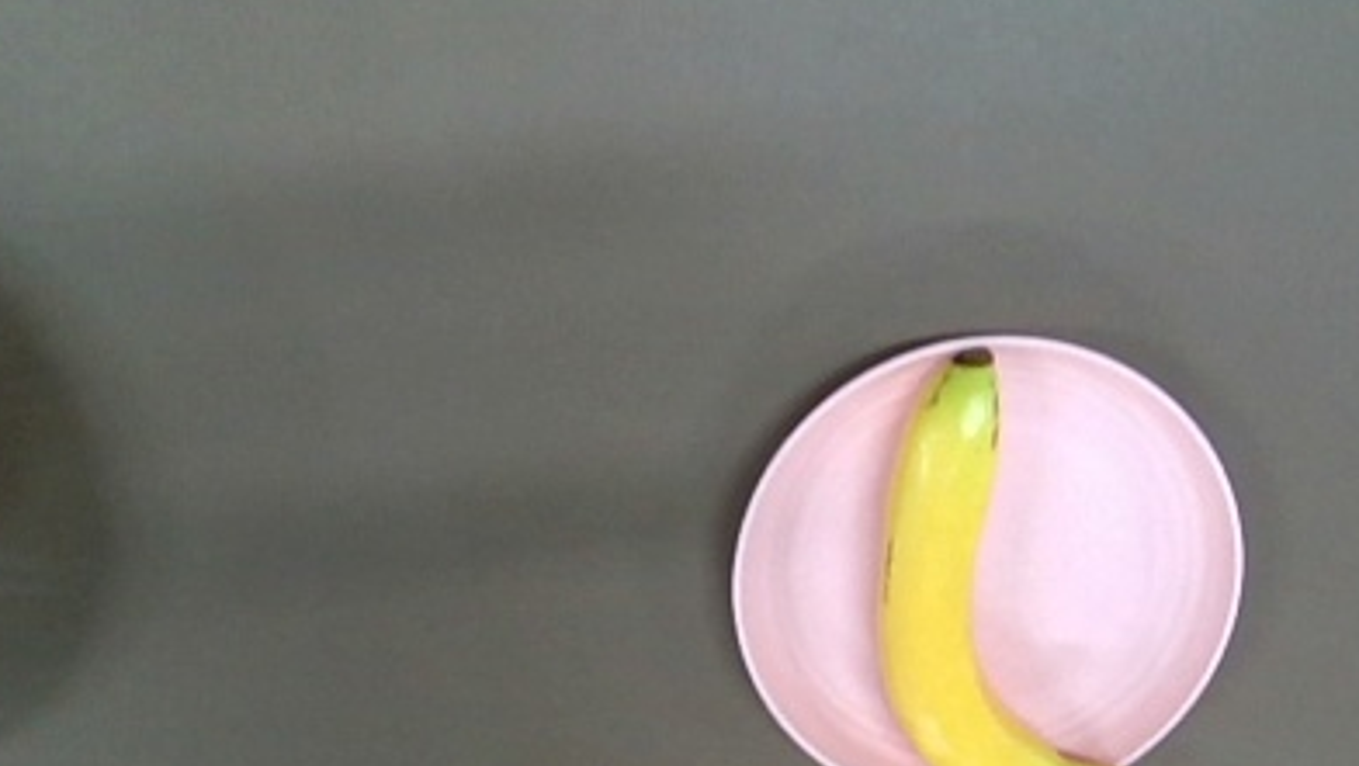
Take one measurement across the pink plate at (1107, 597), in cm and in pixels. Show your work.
Real size ≈ 19.7 cm
Opposite edges: (742, 648), (1228, 486)
Size in pixels = √((1228 − 742)² + (648 − 486)²) = 512 px
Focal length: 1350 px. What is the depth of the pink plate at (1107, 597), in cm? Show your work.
Depth = focal length × real size ÷ size in pixels = 1350 × 19.7 ÷ 512 = 51.9 cm
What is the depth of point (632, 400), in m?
0.512
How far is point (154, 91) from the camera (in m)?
0.469
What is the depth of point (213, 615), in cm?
54.2
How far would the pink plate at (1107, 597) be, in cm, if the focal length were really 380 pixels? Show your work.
Depth = focal length × real size ÷ size in pixels = 380 × 19.7 ÷ 512 = 14.6 cm
